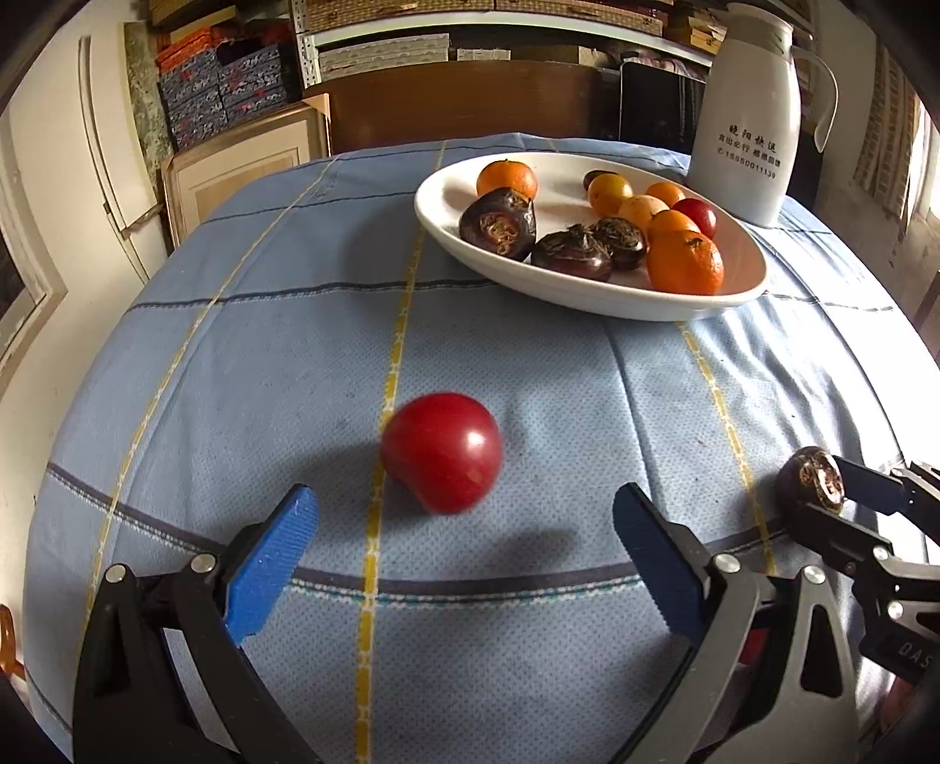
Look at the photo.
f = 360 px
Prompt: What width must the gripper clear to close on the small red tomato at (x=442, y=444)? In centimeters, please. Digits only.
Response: 3.7

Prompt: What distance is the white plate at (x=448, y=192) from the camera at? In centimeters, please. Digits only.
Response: 25.1

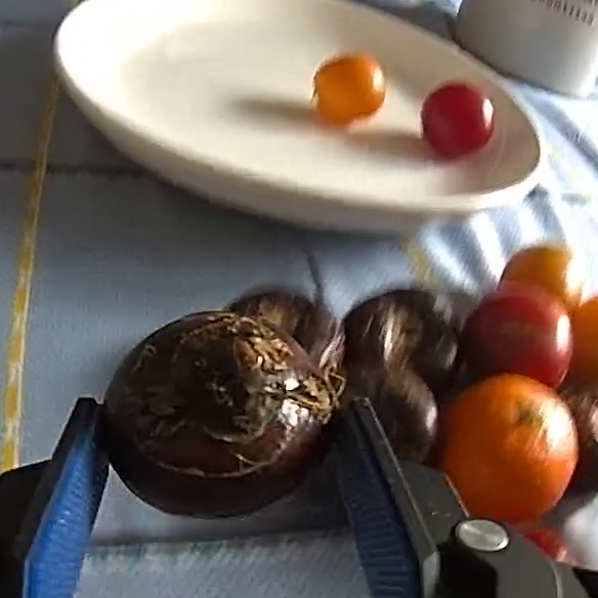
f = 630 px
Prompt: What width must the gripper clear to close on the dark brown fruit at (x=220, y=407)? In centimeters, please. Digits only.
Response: 4.0

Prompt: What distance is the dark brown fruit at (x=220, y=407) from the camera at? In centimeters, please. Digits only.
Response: 10.5

